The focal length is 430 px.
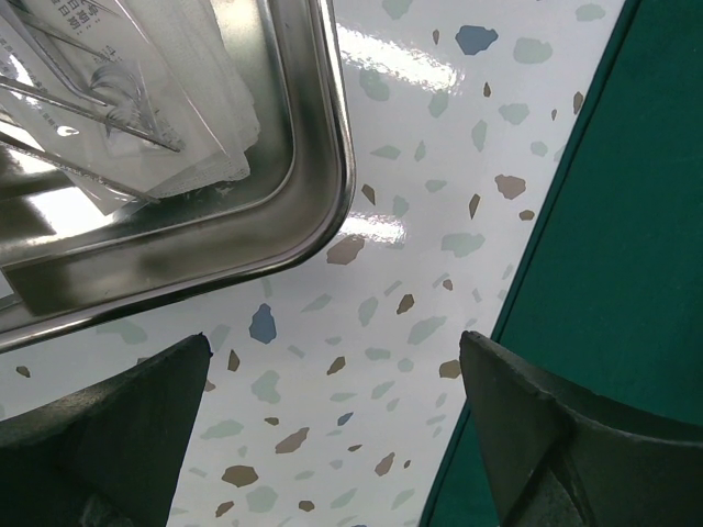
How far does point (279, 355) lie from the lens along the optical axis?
8.27 inches

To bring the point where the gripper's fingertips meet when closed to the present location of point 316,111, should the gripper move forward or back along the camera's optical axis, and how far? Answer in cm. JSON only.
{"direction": "back", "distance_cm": 1.9}

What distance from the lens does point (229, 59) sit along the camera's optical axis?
0.447ft

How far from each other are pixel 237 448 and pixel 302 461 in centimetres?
4.2

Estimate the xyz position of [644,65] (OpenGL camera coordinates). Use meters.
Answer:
(0.141, 0.100, -0.209)

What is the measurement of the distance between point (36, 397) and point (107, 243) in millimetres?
77

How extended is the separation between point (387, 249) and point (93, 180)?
0.399 feet

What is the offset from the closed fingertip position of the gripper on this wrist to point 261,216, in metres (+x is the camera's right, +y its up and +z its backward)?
(-0.030, 0.044, -0.019)

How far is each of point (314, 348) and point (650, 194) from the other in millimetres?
217

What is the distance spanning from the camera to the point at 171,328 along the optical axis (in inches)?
7.22

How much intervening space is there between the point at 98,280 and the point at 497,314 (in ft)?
0.668

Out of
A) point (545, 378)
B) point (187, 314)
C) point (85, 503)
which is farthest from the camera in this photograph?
point (187, 314)

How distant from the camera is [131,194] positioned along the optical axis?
14.2cm

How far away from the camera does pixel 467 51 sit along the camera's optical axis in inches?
6.90

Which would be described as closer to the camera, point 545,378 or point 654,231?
point 545,378

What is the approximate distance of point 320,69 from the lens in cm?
11.7

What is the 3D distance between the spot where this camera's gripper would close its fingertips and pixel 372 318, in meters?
0.074

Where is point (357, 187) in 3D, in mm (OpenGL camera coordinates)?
(0, 34, -185)

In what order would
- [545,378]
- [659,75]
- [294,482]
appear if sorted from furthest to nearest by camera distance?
[294,482] → [659,75] → [545,378]

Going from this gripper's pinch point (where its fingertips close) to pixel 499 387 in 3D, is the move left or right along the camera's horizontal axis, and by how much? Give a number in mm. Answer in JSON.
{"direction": "right", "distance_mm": 44}

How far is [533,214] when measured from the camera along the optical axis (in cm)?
22.8

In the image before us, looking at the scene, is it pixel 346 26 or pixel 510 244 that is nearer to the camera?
pixel 346 26

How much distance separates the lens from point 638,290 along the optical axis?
292mm

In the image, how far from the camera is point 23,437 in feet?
0.223

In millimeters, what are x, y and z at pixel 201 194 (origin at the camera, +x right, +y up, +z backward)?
(-60, 27, -162)

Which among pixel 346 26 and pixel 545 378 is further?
pixel 346 26

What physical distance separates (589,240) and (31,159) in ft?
0.879
